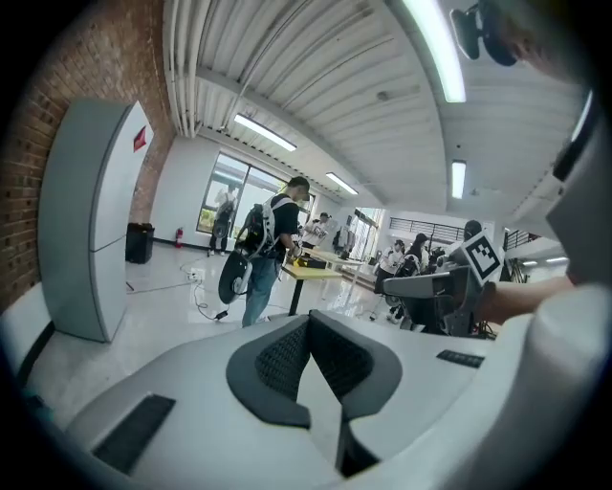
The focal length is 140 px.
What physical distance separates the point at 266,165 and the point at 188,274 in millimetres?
3147

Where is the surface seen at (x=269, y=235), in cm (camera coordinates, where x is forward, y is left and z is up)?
(100.9, 26.8, 6.3)

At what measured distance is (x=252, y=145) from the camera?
2903 mm

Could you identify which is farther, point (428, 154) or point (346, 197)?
point (346, 197)

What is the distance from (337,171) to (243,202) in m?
2.474

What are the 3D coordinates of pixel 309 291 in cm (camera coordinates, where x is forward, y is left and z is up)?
(247.2, -4.5, -82.2)

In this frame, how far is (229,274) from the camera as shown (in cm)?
105.6

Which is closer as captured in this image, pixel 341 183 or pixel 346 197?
pixel 341 183

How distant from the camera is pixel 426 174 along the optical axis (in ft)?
6.739

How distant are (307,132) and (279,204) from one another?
5.790ft

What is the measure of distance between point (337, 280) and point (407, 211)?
9.001 ft

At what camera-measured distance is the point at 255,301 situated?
109.5cm

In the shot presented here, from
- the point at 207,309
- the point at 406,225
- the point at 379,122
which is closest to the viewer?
the point at 207,309

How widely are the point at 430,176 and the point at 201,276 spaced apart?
4175mm

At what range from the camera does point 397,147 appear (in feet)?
5.844

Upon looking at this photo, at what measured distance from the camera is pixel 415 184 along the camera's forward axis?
251.1cm

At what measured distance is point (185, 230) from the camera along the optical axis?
8.636 feet

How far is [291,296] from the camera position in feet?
6.931

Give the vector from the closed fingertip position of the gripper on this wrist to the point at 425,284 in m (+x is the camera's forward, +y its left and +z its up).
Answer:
(0.049, -0.150, 0.000)

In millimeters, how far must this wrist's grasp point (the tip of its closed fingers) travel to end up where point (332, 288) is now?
3006

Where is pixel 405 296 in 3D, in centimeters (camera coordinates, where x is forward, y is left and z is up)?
(17.6, -14.1, -7.3)

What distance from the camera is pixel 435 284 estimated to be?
0.494 feet

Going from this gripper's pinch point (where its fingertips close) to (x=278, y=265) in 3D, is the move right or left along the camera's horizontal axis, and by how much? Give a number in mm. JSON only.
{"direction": "left", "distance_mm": 228}

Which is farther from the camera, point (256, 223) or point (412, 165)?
point (412, 165)

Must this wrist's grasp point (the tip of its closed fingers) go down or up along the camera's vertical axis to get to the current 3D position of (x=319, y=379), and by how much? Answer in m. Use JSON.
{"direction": "down", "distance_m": 0.933}

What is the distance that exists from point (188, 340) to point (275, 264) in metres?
0.912

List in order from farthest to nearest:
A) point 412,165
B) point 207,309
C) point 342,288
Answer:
point 342,288
point 412,165
point 207,309
